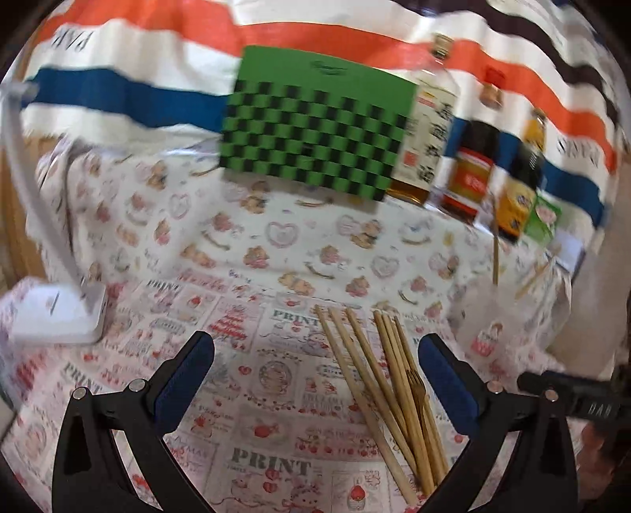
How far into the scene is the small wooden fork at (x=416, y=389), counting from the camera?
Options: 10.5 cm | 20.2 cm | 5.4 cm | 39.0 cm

20.2 cm

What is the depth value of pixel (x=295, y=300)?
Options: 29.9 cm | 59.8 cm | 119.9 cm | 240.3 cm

29.9 cm

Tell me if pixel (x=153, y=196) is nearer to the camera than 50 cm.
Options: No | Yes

Yes

